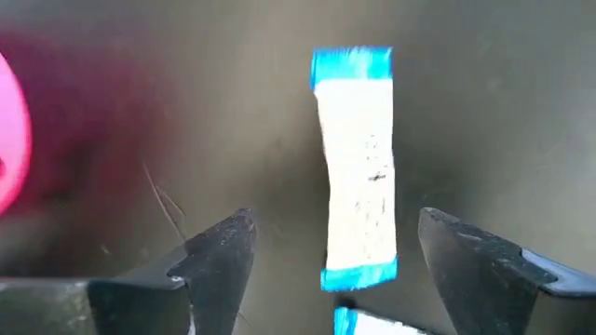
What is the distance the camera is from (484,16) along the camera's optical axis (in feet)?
0.390

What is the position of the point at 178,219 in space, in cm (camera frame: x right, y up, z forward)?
(-5.9, -2.4, 14.5)

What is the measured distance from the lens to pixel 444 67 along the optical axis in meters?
0.123

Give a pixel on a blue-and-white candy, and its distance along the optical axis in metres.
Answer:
[358,167], 0.128 metres

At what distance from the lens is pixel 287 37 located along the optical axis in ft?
0.421

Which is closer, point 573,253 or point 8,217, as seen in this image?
point 573,253

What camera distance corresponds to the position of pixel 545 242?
128 mm

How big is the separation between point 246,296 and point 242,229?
72 mm

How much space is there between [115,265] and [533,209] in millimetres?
197

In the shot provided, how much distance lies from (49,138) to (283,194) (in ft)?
0.388

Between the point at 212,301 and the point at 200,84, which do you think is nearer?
the point at 212,301

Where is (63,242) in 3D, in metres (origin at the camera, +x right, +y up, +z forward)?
(-0.122, -0.037, 0.153)

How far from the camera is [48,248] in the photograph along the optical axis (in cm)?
15.5

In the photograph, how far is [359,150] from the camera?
0.127m

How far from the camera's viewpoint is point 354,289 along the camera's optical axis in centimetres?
14.0

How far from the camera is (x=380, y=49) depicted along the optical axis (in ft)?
0.407

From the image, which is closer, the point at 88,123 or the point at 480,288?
the point at 480,288

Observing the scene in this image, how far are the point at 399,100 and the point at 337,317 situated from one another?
0.338ft
